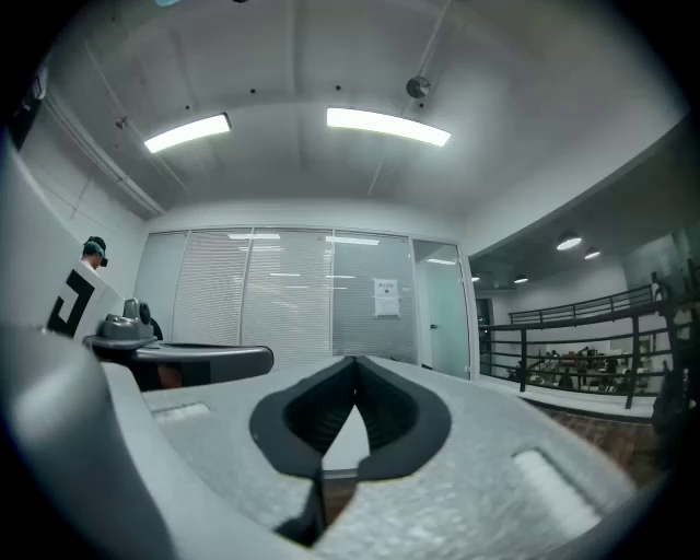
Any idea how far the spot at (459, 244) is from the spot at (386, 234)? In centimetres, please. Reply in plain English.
The straight-line distance between the spot at (459, 244) and the spot at (386, 234) is 140.0 centimetres.

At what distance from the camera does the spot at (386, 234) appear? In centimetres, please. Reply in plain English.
From where the picture was taken, the spot at (386, 234) is about 237.7 centimetres away.

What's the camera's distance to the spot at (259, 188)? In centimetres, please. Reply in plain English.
The distance from the camera to the spot at (259, 188) is 231.6 centimetres.

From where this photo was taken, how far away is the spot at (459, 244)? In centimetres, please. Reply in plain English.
Looking through the camera, the spot at (459, 244) is about 258.5 centimetres away.

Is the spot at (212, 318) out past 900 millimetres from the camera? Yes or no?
yes

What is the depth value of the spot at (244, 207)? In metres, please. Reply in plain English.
The range from the camera to the spot at (244, 207) is 2.211 metres.

